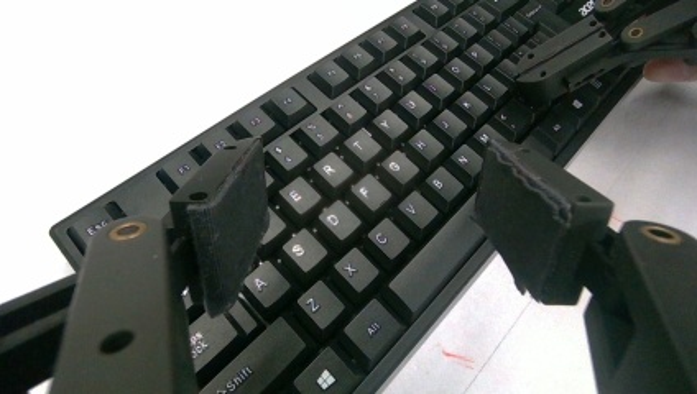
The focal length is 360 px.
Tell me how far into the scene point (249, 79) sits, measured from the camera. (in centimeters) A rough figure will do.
20 cm
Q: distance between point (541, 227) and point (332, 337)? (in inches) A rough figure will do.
3 in
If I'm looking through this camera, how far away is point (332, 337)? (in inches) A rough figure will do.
5 in
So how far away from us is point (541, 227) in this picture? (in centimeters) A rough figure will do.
8 cm
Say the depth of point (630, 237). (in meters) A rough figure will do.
0.07 m
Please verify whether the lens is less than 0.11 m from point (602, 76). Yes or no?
No
